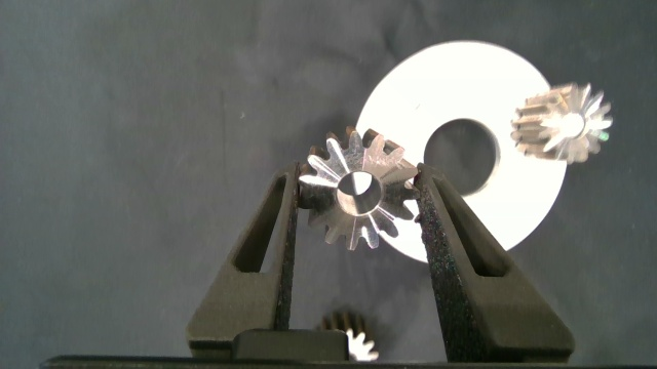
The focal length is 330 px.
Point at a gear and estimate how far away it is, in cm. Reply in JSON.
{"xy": [562, 122], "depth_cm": 17.8}
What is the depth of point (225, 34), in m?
0.194
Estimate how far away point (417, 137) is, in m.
0.203
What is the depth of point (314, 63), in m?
0.199
